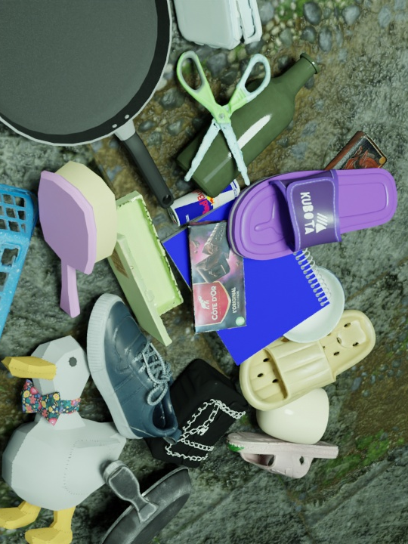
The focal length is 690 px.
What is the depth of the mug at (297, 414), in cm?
114.3
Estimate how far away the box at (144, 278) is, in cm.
89.4
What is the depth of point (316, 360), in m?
1.045
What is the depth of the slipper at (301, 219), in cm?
92.2
